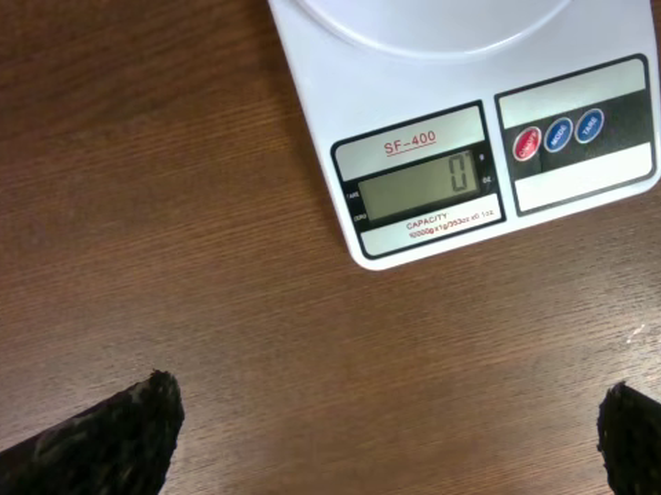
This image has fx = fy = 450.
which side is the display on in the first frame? right
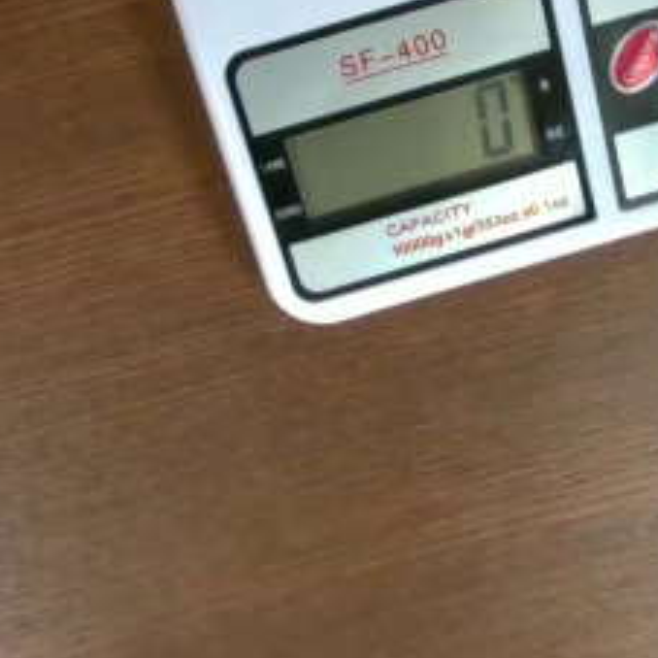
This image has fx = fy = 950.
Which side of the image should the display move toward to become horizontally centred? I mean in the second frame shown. left
